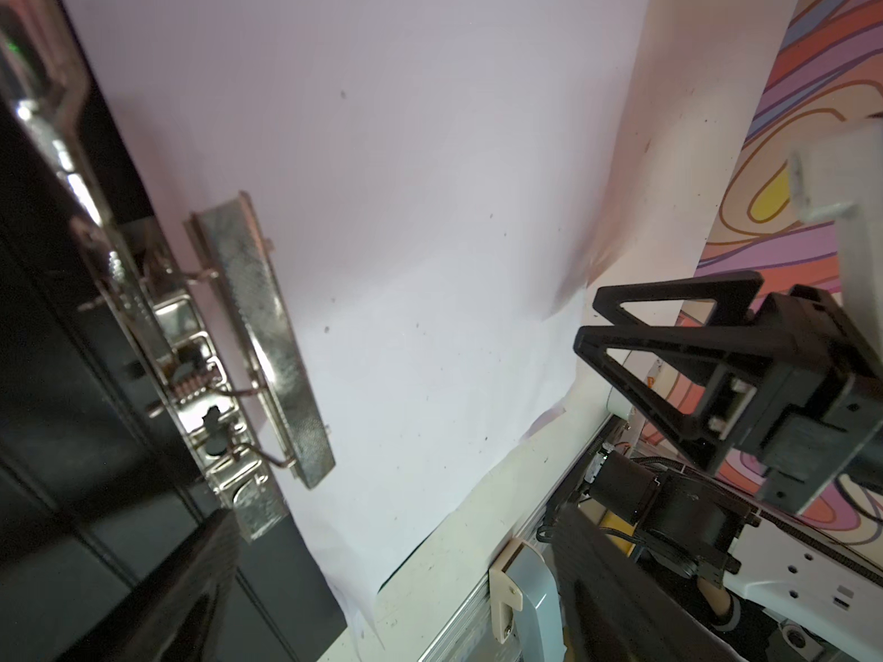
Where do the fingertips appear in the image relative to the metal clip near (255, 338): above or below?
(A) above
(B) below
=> B
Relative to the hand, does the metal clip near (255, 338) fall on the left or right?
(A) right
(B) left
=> B
